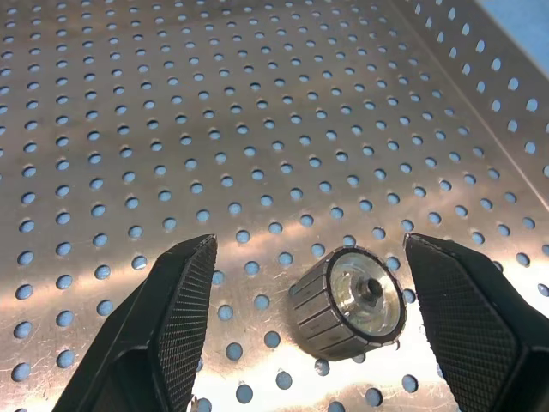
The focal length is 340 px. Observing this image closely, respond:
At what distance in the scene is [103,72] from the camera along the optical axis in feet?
0.789

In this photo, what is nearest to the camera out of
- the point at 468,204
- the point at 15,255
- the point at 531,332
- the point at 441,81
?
the point at 531,332

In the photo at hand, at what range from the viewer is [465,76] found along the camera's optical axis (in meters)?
0.254

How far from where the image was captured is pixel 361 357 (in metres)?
0.162

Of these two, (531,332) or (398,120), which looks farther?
(398,120)

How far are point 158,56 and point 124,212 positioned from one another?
13.1 centimetres

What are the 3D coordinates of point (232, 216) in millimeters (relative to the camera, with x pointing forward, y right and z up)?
(193, -21, -7)

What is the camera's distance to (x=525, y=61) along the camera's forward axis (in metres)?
0.223

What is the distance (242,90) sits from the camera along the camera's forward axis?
23.9 centimetres

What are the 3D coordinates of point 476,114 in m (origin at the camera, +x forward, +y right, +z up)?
(0.246, 0.152, 0.066)

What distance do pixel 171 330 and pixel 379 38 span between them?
0.950 feet

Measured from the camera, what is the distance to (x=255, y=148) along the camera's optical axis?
0.708 feet

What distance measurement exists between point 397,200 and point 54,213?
0.200m

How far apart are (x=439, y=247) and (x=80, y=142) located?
0.685 feet

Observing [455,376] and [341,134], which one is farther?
[341,134]

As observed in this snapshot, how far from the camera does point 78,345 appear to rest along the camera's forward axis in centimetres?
15.5

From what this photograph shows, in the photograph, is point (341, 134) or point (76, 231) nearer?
point (76, 231)

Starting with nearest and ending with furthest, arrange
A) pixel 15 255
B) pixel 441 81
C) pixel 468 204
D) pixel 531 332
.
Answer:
1. pixel 531 332
2. pixel 15 255
3. pixel 468 204
4. pixel 441 81

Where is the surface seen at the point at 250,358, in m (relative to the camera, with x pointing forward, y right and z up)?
(0.158, -0.009, -0.072)

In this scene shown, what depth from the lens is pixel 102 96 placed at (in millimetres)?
230

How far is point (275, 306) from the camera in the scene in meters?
0.170

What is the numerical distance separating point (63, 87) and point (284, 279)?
0.199m

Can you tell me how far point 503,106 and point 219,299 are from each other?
231 mm
